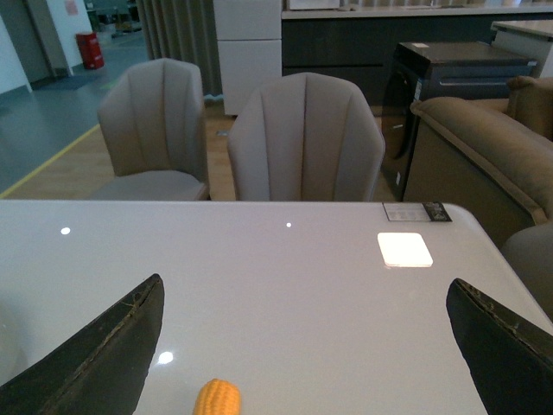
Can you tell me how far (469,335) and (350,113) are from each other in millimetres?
955

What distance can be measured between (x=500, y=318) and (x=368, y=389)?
0.415m

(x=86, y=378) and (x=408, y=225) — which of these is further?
(x=408, y=225)

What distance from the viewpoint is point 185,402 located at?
0.413 m

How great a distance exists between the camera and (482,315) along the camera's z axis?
0.084 m

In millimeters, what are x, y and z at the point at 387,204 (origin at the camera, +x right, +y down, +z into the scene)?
(273, -18, 849)

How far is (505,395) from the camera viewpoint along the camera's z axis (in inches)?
3.06

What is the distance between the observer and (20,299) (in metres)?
0.568

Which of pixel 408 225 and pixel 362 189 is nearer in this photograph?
pixel 408 225

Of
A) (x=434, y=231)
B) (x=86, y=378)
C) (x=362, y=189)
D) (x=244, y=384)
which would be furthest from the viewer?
(x=362, y=189)

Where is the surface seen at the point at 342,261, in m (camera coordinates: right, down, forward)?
(0.125, 0.095, 0.655)

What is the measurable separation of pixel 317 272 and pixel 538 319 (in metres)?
0.351

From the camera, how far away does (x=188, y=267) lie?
643 mm

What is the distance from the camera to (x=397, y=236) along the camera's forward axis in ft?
2.363

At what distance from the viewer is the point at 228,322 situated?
53.1 cm

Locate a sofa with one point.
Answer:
(484, 147)

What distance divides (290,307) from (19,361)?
0.389 metres

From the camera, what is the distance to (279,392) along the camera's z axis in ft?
1.409
